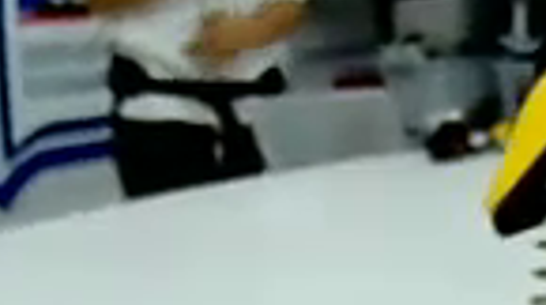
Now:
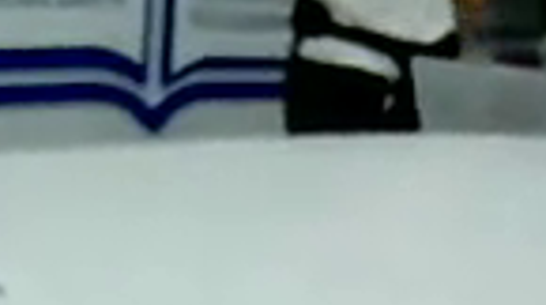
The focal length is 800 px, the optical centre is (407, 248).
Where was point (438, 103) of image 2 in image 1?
[279, 140]
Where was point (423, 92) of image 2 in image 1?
[262, 130]
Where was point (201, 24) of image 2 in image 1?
[36, 91]
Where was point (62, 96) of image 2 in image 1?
out of view
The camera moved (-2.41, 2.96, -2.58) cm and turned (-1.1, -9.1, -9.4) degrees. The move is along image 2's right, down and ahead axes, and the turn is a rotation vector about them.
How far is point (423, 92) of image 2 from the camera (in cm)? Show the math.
Match in image 1: (262, 130)
Lens distortion: small
With the camera's turn undone = (262, 130) rotated by (1.1, 9.1, 9.4) degrees = (412, 105)
Shift in y = 105 - 92 = 13 px
Pixels from centre = 105 - 248 = -143 px
Depth = (focal length * move down - pixels from centre * move ahead) / shift = (800 * 2.96 - (-143) * (-2.58)) / 13 = (2368 - 368.94) / 13 = 1999.06 / 13 = 153.8 cm
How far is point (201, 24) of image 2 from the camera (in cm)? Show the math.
Match in image 1: (36, 91)
Lens distortion: too large to triangulate
Depth by eye ~ 233.8 cm
